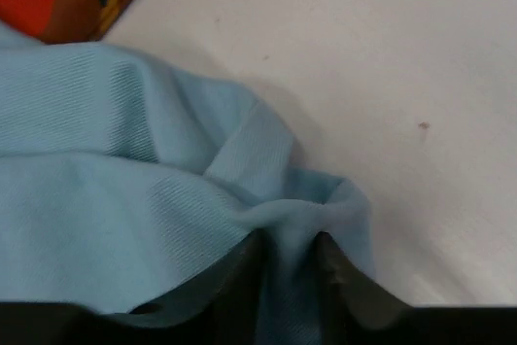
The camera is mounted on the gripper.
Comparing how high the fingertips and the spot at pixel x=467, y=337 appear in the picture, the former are higher.
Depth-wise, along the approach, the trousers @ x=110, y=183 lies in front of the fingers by 1.1 in.
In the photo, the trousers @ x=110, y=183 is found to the left of the gripper.
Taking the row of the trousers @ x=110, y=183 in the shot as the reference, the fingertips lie below it.
